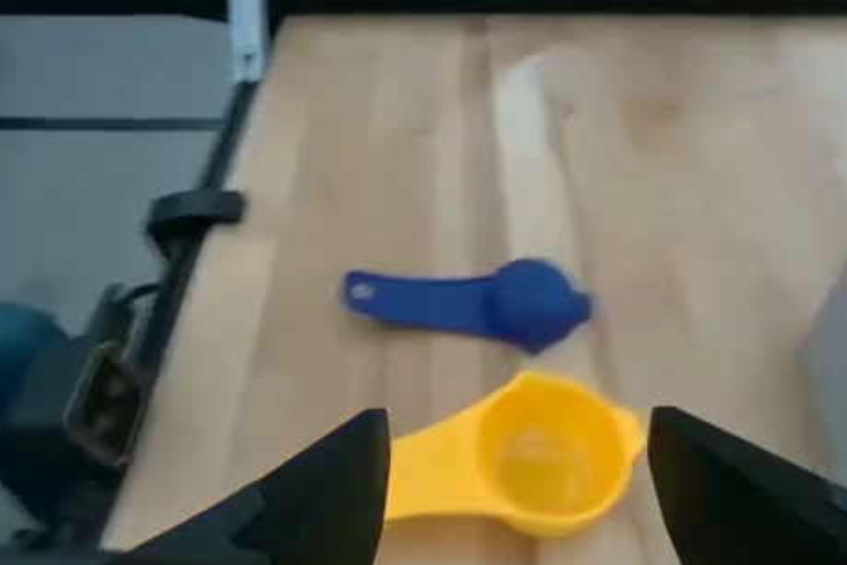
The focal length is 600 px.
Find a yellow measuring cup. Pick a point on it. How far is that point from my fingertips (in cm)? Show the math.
Where the fingertips would meet: pixel (518, 431), depth ≈ 10.9 cm
Yellow measuring cup: pixel (523, 463), depth ≈ 26.6 cm
Ahead = object depth - fingertip depth = 26.6 - 10.9 = 15.7 cm
Right of the fingertips ≈ 1.8 cm
Down from the fingertips ≈ 4.1 cm
Straight-line distance = √(ahead² + right² + down²) = √(15.7² + 1.8² + 4.1²) = 16.3 cm
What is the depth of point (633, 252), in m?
0.35
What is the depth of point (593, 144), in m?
0.42
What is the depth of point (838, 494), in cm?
7.0
